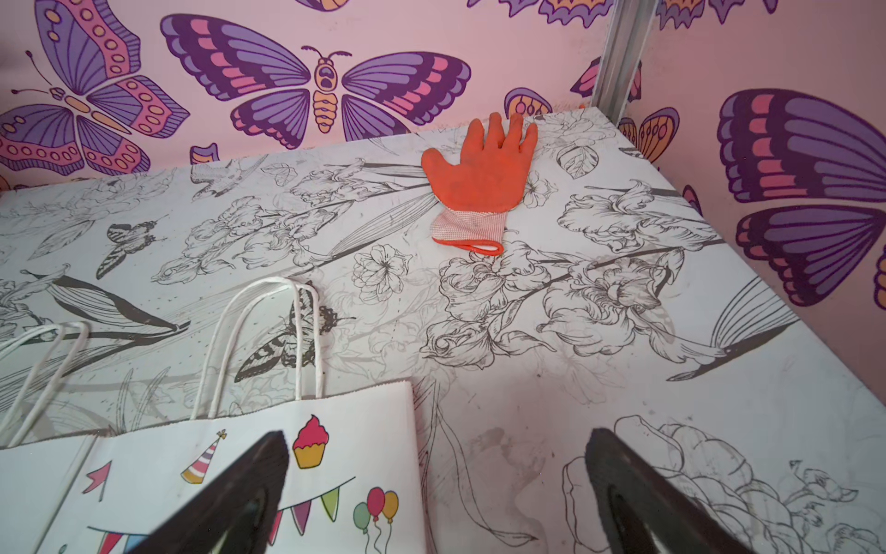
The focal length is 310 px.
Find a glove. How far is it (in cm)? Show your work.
Pixel: (478, 187)
Endpoints: (422, 164), (524, 190)
Apparent size = sqrt((524 - 422)**2 + (190 - 164)**2) = 105 px
Actual size ~ 12.0 cm
Distance = focal length * actual size / apparent size = 310 * 12.0 / 105 = 35.4 cm
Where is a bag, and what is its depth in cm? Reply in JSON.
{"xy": [352, 474], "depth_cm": 17.7}
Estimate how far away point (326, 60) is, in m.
0.41
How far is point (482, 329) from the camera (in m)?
0.23
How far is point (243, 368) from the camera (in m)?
0.23
